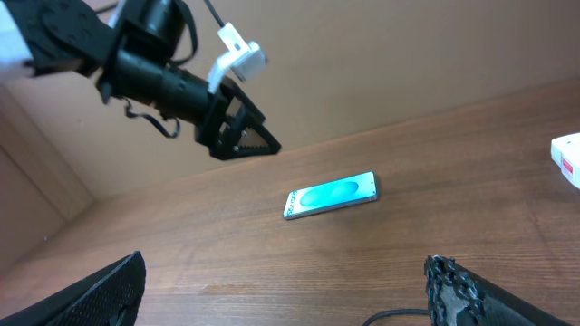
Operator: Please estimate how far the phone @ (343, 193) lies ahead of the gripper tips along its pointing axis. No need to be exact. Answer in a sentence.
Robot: The approach depth from the fingertips to the phone @ (343, 193) is about 309 mm.
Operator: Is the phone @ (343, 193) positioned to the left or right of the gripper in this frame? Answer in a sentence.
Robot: For alignment with the phone @ (343, 193), the direction of travel is right.
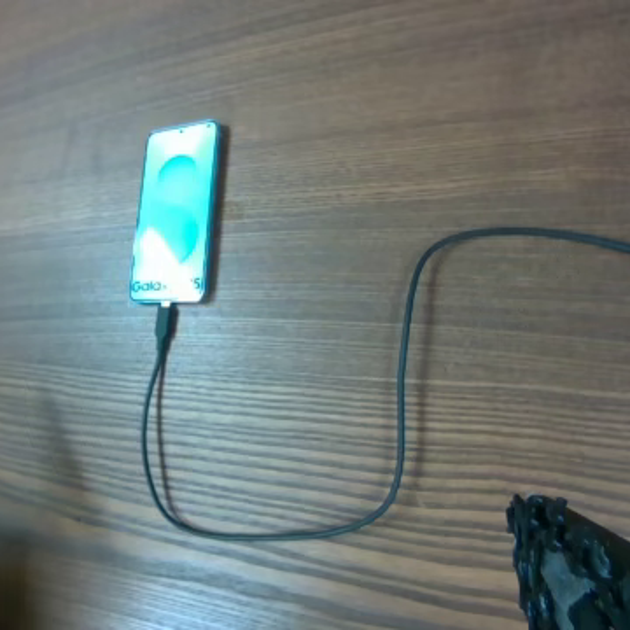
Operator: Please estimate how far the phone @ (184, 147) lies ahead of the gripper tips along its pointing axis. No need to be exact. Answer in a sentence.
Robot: The approach depth from the fingertips to the phone @ (184, 147) is about 395 mm.
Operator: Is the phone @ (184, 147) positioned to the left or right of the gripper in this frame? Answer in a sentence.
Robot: For alignment with the phone @ (184, 147), the direction of travel is left.
